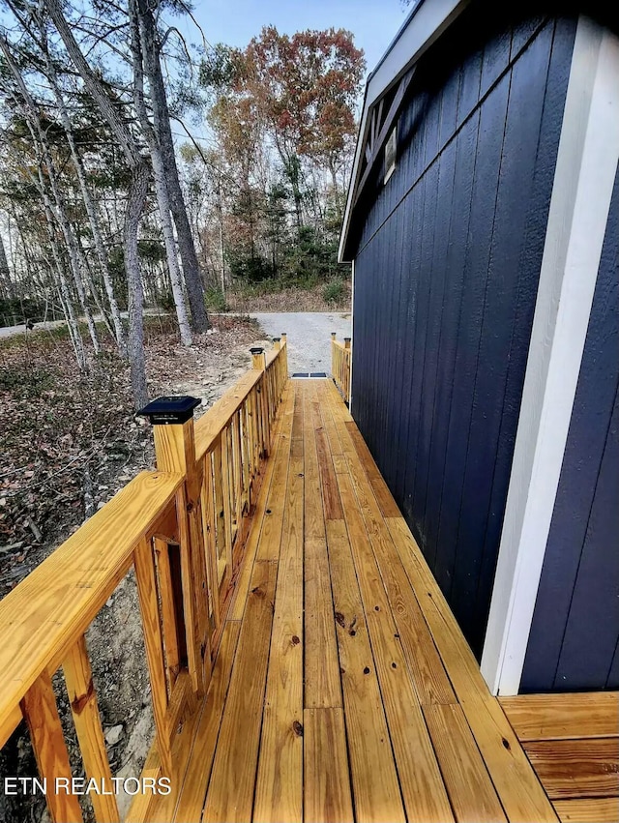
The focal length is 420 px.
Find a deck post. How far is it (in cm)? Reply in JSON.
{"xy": [184, 463], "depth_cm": 159.3}
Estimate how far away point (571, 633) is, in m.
1.782
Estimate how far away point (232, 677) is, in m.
1.897
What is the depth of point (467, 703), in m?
1.785
